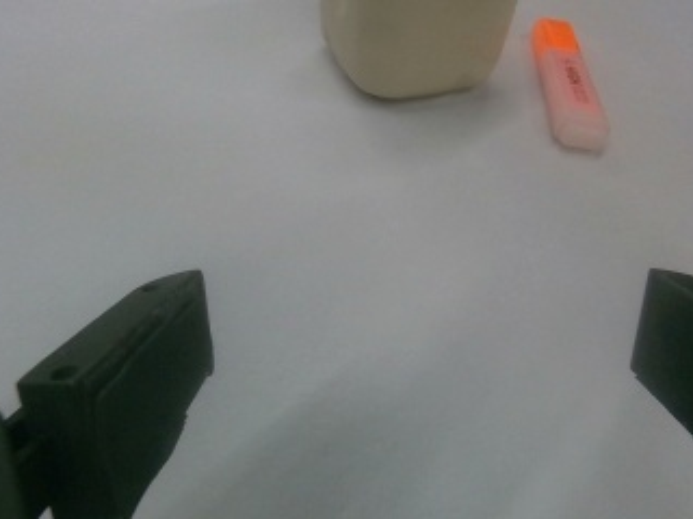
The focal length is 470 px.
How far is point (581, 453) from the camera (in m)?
0.136
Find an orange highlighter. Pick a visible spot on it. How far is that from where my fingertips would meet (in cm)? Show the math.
Where the fingertips would meet: at (415, 291), depth: about 11.4 cm
Orange highlighter: at (579, 126), depth: about 22.1 cm
Forward = object depth - fingertip depth = 22.1 - 11.4 = 10.7 cm
Right of the fingertips: about 8.6 cm
Down from the fingertips: about -7.0 cm
Distance = sqrt(forward^2 + right^2 + down^2) = sqrt(10.7^2 + 8.6^2 + (-7.0)^2) = 15.4 cm
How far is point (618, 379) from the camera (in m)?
0.152
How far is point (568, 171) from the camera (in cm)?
21.7
